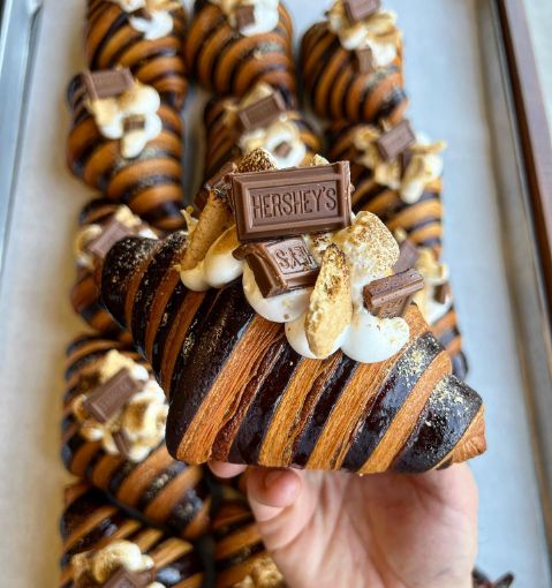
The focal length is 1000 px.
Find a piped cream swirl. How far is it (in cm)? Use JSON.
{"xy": [130, 415], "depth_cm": 48.0}
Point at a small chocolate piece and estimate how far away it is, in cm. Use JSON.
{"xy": [290, 201], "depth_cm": 31.9}
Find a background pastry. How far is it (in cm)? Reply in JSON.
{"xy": [128, 439], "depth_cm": 48.1}
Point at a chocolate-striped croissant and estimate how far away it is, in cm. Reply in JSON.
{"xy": [278, 382], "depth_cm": 33.1}
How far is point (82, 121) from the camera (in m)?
0.56
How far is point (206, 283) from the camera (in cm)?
33.8
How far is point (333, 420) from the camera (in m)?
0.34
